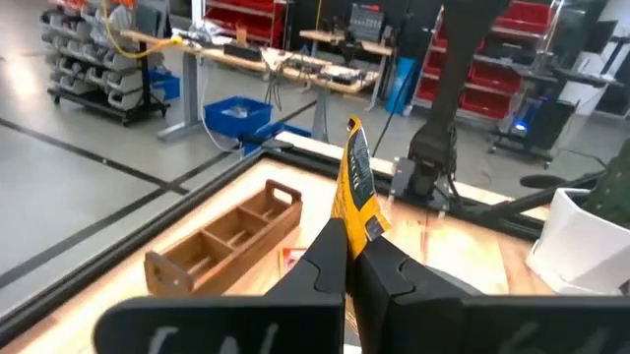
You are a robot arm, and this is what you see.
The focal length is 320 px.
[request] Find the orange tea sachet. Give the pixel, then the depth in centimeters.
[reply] (x=354, y=187), 9 centimeters
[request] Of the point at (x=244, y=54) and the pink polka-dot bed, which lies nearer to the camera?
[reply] Not in the image.
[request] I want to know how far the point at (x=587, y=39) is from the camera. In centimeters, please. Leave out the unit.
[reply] 329
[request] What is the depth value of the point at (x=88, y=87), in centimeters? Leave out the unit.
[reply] 282
